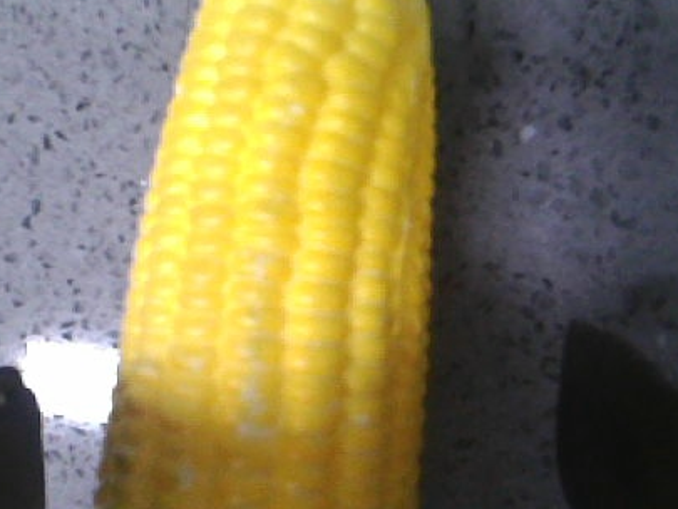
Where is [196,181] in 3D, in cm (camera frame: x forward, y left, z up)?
(11.5, 2.0, 1.0)

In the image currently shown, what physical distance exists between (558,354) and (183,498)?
7.3 centimetres

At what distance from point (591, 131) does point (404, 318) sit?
0.055 m

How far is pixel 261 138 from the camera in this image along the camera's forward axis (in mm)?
113

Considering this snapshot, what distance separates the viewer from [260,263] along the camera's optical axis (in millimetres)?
110

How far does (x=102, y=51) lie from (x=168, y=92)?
17 millimetres

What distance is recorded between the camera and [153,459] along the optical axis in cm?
11.0

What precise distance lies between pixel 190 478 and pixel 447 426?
0.058m

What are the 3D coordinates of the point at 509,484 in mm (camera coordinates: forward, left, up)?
(150, -30, -40)

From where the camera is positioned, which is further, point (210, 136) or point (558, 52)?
point (558, 52)

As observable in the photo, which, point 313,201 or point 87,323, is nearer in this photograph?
point 313,201

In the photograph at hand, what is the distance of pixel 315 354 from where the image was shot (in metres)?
0.110

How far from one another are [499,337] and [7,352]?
96mm

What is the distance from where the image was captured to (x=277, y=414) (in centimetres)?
10.9

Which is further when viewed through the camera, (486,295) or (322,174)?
(486,295)

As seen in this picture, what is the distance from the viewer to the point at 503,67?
0.152m

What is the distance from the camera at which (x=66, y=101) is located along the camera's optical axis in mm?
163

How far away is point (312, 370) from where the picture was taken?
11.0cm

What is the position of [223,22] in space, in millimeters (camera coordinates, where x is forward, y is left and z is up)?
(119, 17, 34)

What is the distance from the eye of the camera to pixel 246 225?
0.365ft

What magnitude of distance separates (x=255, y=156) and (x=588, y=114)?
0.068 meters
